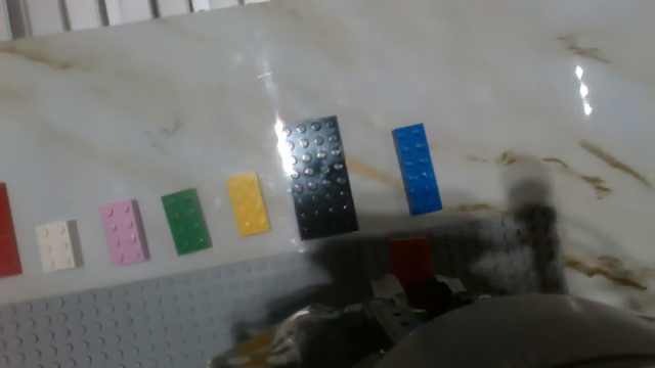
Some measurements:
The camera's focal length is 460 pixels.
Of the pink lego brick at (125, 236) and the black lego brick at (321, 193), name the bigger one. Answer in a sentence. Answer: Out of the pink lego brick at (125, 236) and the black lego brick at (321, 193), the one that is bigger in person is the black lego brick.
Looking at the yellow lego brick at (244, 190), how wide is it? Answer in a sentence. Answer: The real width of the yellow lego brick at (244, 190) is roughly 1.6 cm.
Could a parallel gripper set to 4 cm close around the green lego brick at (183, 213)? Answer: yes
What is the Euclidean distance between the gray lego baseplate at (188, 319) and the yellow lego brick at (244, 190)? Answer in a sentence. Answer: The distance separating the gray lego baseplate at (188, 319) and the yellow lego brick at (244, 190) is roughly 7.4 cm.
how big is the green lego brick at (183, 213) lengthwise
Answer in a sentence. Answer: Along its longest axis, the green lego brick at (183, 213) measures 3.1 cm.
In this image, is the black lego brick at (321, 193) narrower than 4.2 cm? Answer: yes
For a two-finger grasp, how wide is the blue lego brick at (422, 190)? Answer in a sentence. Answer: To grasp the blue lego brick at (422, 190), the gripper must open about 1.6 cm.
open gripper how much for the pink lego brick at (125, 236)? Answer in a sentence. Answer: The width across the pink lego brick at (125, 236) works out to 1.8 cm.
